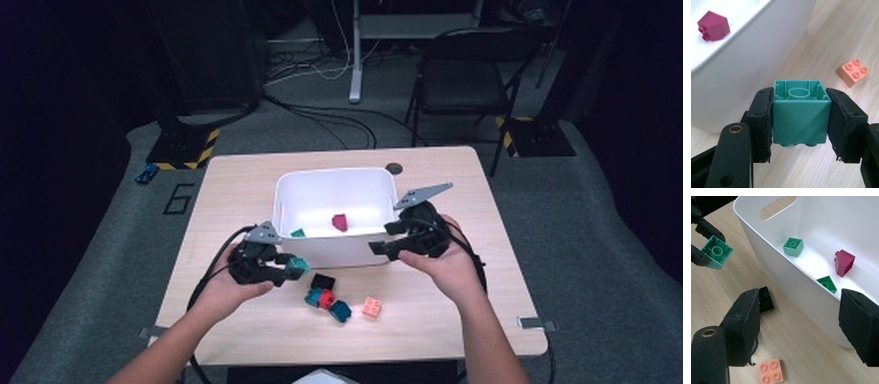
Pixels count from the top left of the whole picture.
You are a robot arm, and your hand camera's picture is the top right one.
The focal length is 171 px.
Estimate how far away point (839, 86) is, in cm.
26.2
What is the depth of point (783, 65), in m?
0.27
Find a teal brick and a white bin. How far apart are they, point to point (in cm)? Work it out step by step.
Teal brick: at (799, 113), depth ≈ 8.6 cm
White bin: at (736, 90), depth ≈ 15.6 cm
Gap across the image ≈ 5.3 cm
Depth gap = 15.6 - 8.6 = 7.0 cm
Straight-line distance = √(gap across the image² + depth gap²) = √(5.3² + 7.0²) = 8.8 cm
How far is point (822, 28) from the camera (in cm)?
30.8
